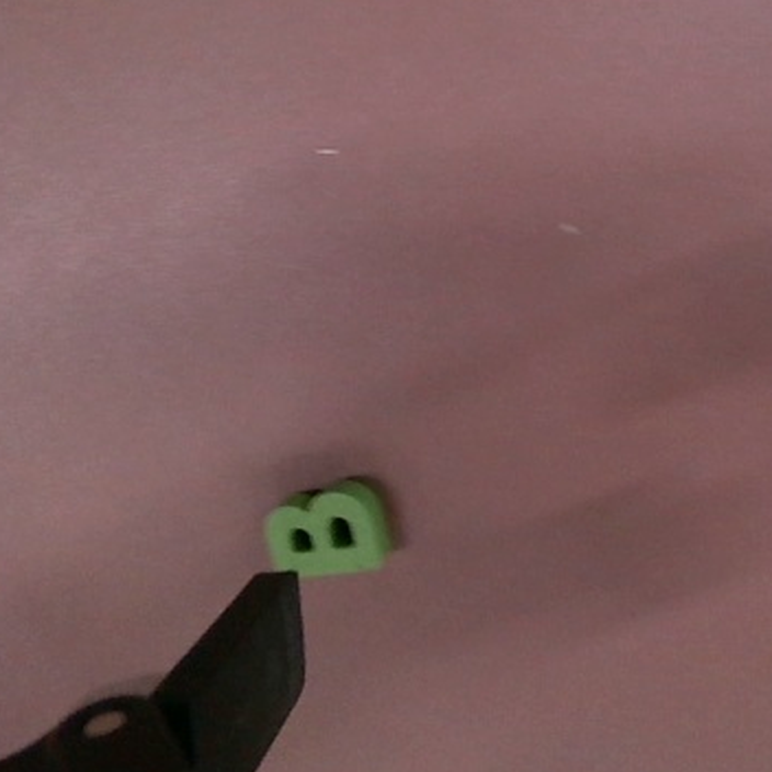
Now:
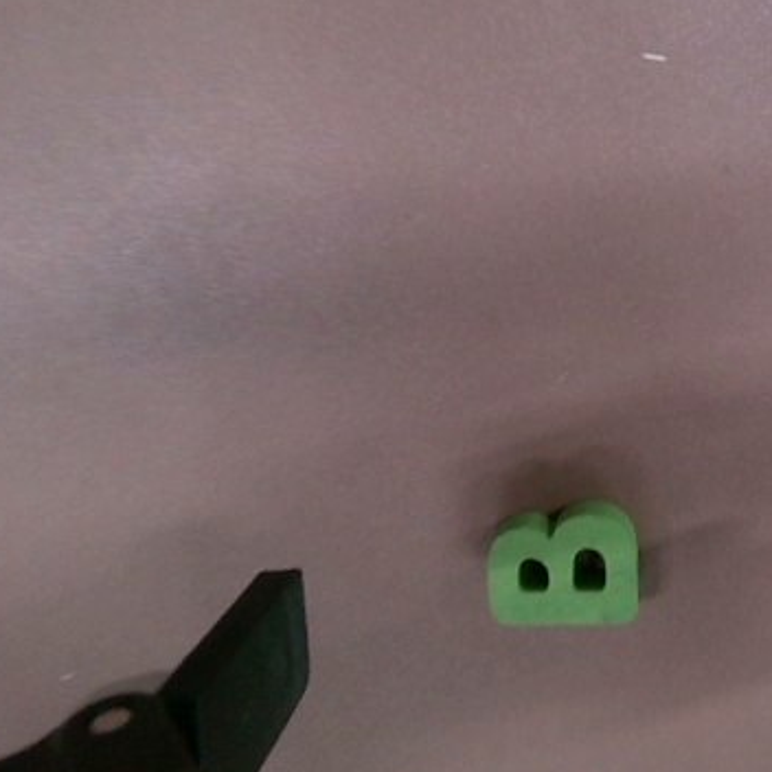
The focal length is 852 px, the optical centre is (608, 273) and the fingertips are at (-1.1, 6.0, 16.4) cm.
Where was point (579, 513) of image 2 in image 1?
[329, 490]
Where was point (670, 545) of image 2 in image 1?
[408, 509]
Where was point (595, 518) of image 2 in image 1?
[340, 494]
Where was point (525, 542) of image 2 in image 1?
[289, 516]
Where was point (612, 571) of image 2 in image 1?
[358, 532]
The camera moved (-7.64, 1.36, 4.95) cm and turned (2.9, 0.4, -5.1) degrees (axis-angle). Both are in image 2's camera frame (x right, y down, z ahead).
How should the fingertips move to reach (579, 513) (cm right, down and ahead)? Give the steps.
Match in image 1: (329, 490)
Lens distortion: small
Without the rotation = (329, 490) rotated by (-2.9, -0.4, 5.1) degrees = (298, 511)
Disparity in x = 298 - 579 = -281 px
Pixels from centre = 298 - 608 = -310 px
Depth = (focal length * move right - pixels from centre * move ahead) / disparity = (852 * (-7.64) - (-310) * 4.95) / (-281) = (-6509.28 - (-1534.5)) / (-281) = -4974.78 / (-281) = 17.7 cm
Right of the camera = (x - centre x) * depth / focal length = (579 - 608) * 17.7 / 852 = -0.6 cm
Down from the camera = (y - centre y) * depth / focal length = (513 - 273) * 17.7 / 852 = 5.0 cm
Offset = (right, down, depth) - fingertips = (-0.6, 5.0, 17.7) - (-1.1, 6.0, 16.4) = (0.5, -1.0, 1.3) cm
Between the fingers? maybe
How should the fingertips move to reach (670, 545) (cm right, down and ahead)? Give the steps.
Match in image 1: (408, 509)
Lens distortion: small
Without the rotation = (408, 509) rotated by (-2.9, -0.4, 5.1) degrees = (376, 537)
Disparity in x = 376 - 670 = -294 px
Pixels from centre = 376 - 608 = -232 px
Depth = (focal length * move right - pixels from centre * move ahead) / disparity = (852 * (-7.64) - (-232) * 4.95) / (-294) = (-6509.28 - (-1148.4)) / (-294) = -5360.88 / (-294) = 18.2 cm
Right of the camera = (x - centre x) * depth / focal length = (670 - 608) * 18.2 / 852 = 1.3 cm
Down from the camera = (y - centre y) * depth / focal length = (545 - 273) * 18.2 / 852 = 5.8 cm
Offset = (right, down, depth) - fingertips = (1.3, 5.8, 18.2) - (-1.1, 6.0, 16.4) = (2.4, -0.2, 1.8) cm
Between the fingers? no
